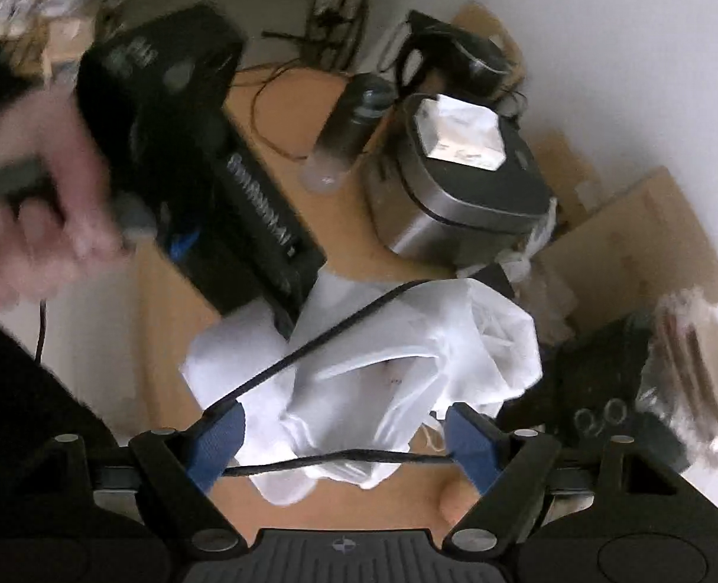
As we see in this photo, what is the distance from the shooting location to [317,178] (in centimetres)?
71.9

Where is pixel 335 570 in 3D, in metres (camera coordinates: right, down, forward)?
(-0.003, 0.036, 0.049)

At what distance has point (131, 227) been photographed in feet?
0.62

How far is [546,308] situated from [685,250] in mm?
328

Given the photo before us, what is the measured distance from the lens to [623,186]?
0.90 metres

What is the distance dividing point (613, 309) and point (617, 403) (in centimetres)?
32.7

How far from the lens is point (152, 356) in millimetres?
533

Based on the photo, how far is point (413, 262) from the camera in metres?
0.78

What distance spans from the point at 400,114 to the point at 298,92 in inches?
12.12

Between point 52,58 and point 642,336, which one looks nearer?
point 642,336

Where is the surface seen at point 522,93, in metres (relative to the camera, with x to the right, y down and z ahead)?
(0.484, -0.583, 1.140)

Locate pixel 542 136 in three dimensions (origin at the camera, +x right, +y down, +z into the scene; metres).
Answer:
(0.511, -0.432, 1.099)

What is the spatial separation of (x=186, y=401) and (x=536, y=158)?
97.9 cm

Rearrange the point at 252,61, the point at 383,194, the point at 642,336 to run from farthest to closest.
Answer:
1. the point at 252,61
2. the point at 383,194
3. the point at 642,336

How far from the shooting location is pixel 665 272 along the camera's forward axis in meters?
0.73

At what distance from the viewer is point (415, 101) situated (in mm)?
644

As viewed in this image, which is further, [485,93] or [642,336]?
[485,93]

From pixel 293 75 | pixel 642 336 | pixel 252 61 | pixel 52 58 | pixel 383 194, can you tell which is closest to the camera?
pixel 642 336

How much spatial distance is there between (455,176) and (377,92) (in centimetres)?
16.4

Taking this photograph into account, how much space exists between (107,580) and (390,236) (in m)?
0.68

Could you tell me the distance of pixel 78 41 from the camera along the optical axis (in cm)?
107.7

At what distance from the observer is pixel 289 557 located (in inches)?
2.03

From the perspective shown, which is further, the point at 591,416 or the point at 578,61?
the point at 578,61
